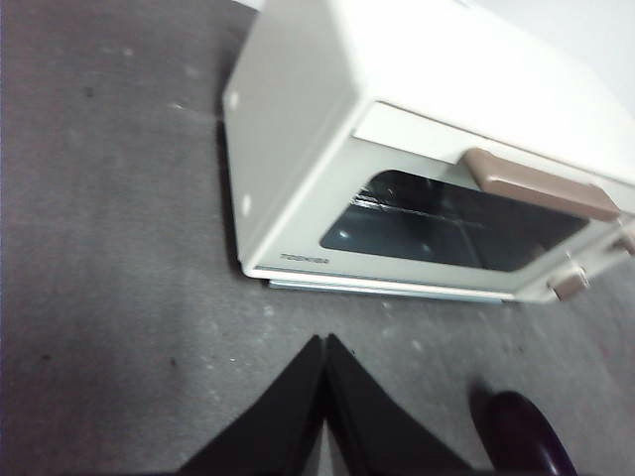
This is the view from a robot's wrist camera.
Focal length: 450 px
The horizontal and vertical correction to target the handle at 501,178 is 9.8 centimetres to the right and 1.4 centimetres up.
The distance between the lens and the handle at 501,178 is 25.5 centimetres.
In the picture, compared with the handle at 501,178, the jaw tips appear lower.
